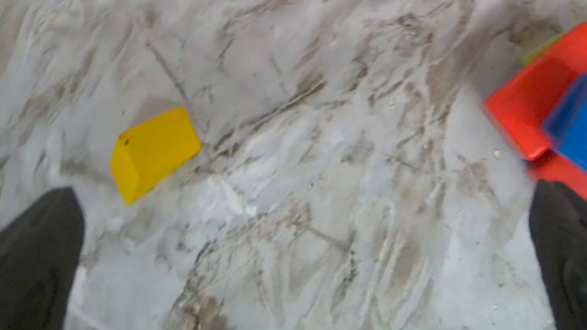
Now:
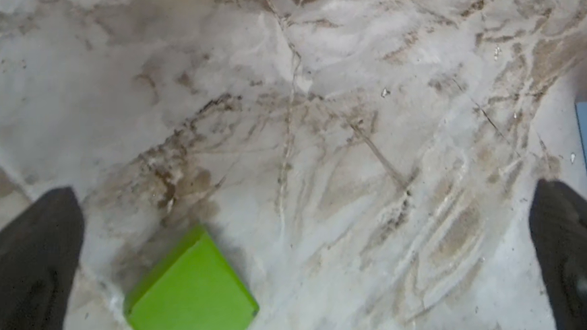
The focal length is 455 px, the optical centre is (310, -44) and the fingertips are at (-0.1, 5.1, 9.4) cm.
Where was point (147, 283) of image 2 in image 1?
out of view
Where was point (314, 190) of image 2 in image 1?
[282, 281]
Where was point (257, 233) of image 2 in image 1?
[256, 324]
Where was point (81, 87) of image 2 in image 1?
[132, 278]
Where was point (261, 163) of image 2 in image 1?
[242, 277]
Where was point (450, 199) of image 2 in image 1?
[388, 242]
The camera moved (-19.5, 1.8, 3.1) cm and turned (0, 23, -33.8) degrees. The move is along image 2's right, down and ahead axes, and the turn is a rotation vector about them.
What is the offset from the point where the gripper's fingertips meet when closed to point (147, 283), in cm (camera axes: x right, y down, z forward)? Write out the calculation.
Match in image 1: out of view, so can't triangulate
Depth by eye ≈ 14.1 cm
Right of the camera ≈ -5.0 cm
Down from the camera ≈ 9.5 cm
From the fingertips = (right, down, depth) - fingertips = (-5.0, 9.5, 14.1) - (-0.1, 5.1, 9.4) = (-4.9, 4.4, 4.7) cm
Between the fingers? no
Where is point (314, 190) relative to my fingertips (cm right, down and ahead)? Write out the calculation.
Match in image 1: (282, 281)
Lens distortion: small
Corrected for the turn = (282, 281) rotated by (0, -23, 33.8) degrees = (-135, 205)
Shift in x = -135 - 314 = -449 px
Pixels from centre = -135 - 310 = -445 px
Depth = (focal length · move right - pixels from centre · move ahead) / shift = (455 · (-19.5) - (-445) · 3.1) / (-449) = (-8872.5 - (-1379.5)) / (-449) = -7493 / (-449) = 16.7 cm
Right of the camera ≈ 0.2 cm
Down from the camera ≈ 8.0 cm
From the fingertips = (right, down, depth) - fingertips = (0.2, 8.0, 16.7) - (-0.1, 5.1, 9.4) = (0.3, 2.9, 7.3) cm
Between the fingers? no
